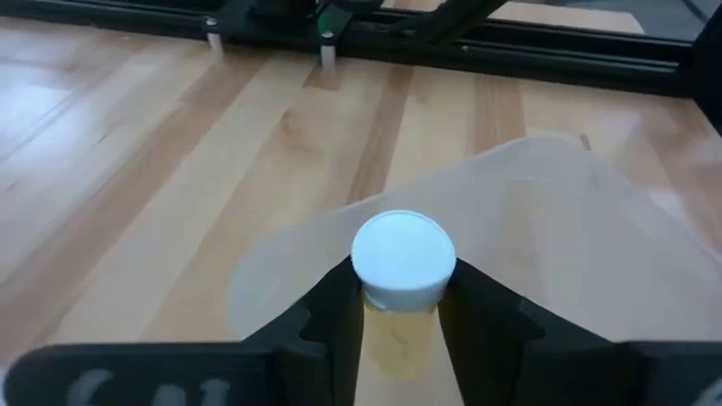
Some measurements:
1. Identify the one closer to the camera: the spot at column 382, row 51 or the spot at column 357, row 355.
the spot at column 357, row 355
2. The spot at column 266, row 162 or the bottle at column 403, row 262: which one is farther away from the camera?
the spot at column 266, row 162
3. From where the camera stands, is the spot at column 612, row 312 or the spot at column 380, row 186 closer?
the spot at column 612, row 312
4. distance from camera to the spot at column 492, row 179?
0.230 m
